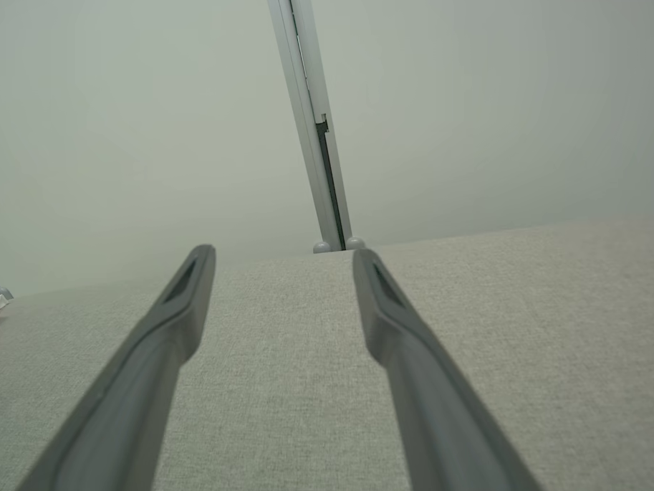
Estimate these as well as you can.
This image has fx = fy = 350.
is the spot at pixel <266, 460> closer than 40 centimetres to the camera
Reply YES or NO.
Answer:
YES
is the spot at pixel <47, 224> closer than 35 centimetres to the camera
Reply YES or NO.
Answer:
NO
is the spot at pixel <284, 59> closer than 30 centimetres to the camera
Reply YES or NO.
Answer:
NO
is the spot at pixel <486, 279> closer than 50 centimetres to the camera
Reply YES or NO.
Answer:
YES
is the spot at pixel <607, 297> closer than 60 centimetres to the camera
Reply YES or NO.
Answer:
YES
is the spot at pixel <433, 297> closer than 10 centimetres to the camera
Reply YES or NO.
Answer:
NO
